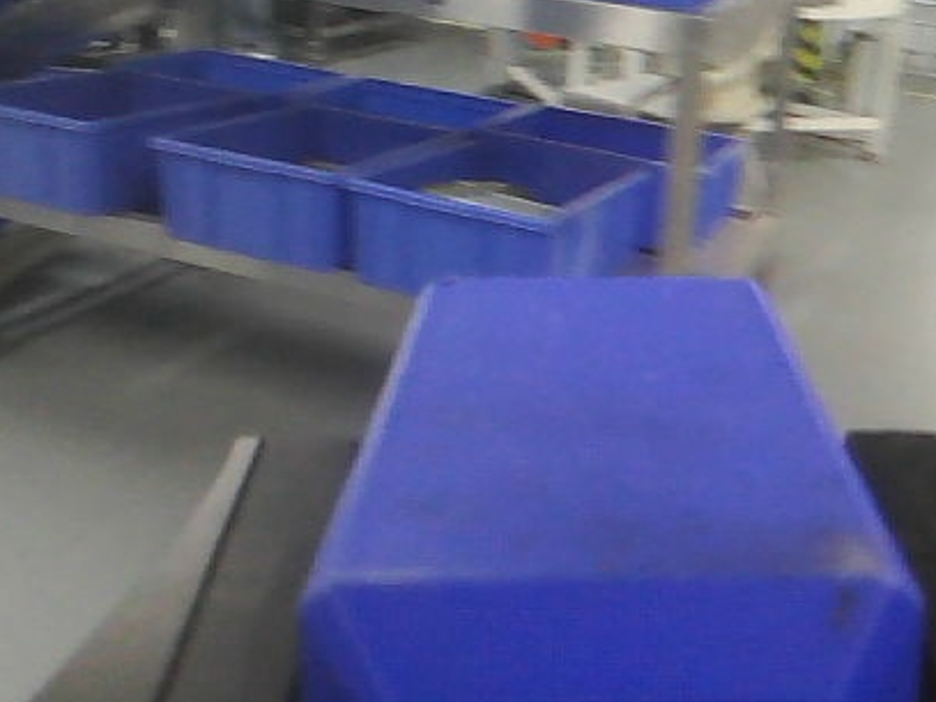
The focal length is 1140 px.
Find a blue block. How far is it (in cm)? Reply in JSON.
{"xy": [603, 516], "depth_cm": 8.6}
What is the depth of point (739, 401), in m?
0.102
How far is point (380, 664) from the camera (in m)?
0.075
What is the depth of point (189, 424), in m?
2.127
